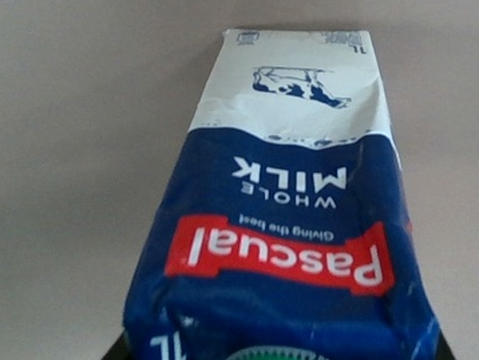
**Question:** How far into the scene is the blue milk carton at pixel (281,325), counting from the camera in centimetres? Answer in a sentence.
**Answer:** The blue milk carton lies at roughly 11.1 cm from the camera.

